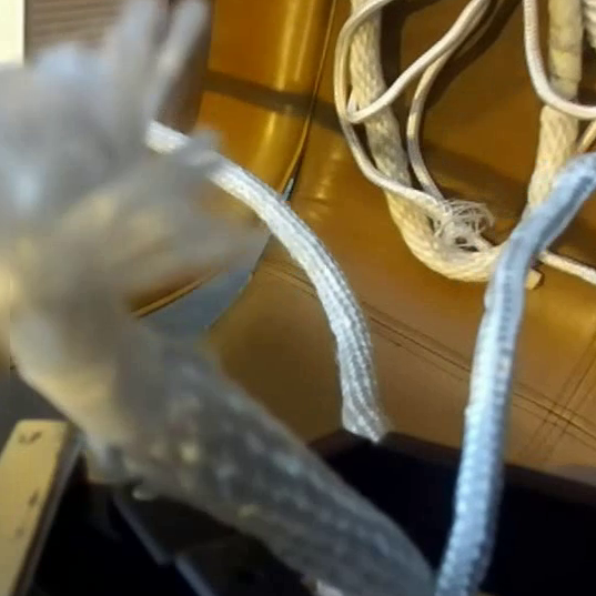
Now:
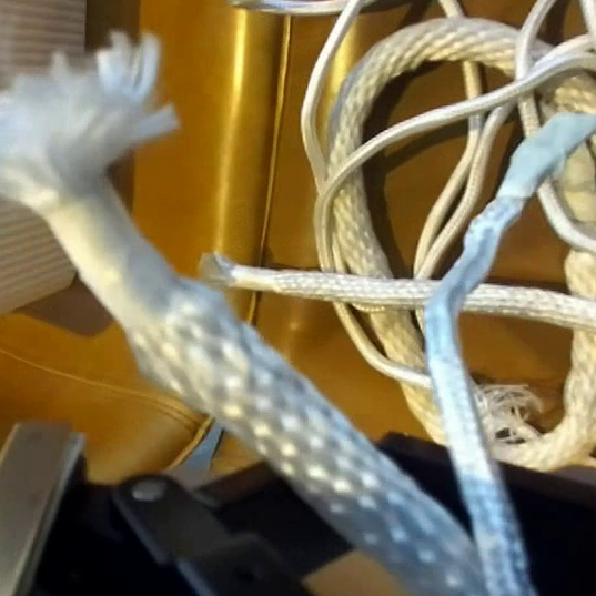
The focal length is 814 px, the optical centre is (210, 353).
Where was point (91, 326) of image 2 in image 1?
hidden
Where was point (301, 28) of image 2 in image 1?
out of view
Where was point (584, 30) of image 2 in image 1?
out of view
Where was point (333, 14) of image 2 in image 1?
out of view
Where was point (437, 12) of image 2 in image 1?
out of view
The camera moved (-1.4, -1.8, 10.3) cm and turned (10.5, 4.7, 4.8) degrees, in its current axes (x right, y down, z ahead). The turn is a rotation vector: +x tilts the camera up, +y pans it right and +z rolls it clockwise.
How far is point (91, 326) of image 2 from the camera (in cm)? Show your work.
Match in image 1: hidden, so can't triangulate
Depth by eye ≈ 52.7 cm
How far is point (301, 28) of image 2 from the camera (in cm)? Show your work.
Match in image 1: out of view, so can't triangulate
Depth by eye ≈ 41.1 cm
